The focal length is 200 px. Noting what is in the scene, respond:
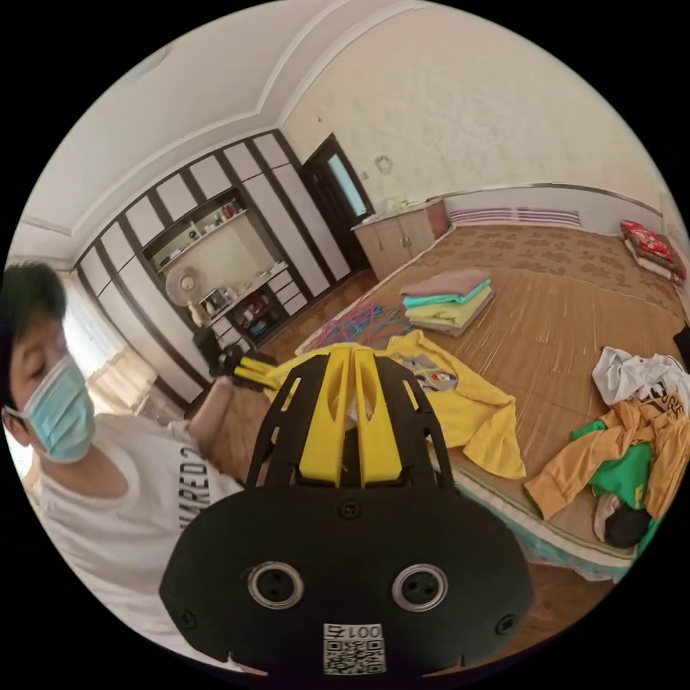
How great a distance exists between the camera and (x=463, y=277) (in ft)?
2.368

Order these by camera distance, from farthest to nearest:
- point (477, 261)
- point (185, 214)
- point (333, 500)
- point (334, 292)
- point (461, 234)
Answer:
point (334, 292) > point (185, 214) > point (461, 234) > point (477, 261) > point (333, 500)

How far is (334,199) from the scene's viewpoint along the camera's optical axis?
3000 millimetres

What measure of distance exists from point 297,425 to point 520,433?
59.8 centimetres

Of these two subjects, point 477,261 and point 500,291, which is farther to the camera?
point 477,261

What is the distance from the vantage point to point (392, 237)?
7.285 ft

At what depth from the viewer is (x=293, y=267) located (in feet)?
10.679

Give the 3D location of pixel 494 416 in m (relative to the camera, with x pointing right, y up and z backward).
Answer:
(0.385, -0.169, -0.423)

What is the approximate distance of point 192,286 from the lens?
2258mm

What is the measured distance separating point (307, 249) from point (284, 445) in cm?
376.0

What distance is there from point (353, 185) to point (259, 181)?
5.177ft

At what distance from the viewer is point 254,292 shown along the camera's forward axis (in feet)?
10.533

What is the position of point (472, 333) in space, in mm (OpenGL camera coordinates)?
(511, 72, -721)

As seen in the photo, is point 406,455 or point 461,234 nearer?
point 406,455

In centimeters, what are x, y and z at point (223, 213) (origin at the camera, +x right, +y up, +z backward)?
(-209.7, 235.4, -260.7)

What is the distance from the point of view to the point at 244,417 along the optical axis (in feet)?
6.991

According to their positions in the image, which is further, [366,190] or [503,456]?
[366,190]

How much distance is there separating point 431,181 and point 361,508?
274.8 cm

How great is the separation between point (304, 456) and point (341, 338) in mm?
1002

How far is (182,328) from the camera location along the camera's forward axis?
2592 mm

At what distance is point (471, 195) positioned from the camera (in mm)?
1490

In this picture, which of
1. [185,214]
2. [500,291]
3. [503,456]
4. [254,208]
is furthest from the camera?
[254,208]

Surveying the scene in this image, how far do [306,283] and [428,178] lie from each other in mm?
2527
